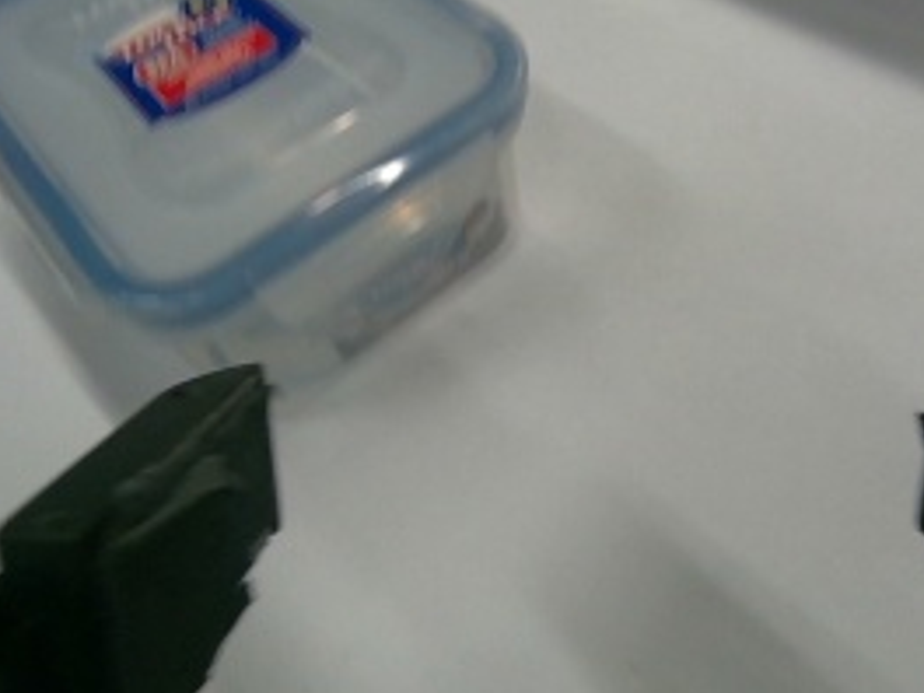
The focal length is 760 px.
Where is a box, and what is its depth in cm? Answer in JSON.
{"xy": [229, 131], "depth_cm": 14.0}
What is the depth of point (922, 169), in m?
0.190
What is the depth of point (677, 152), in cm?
20.0
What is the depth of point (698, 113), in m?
0.207
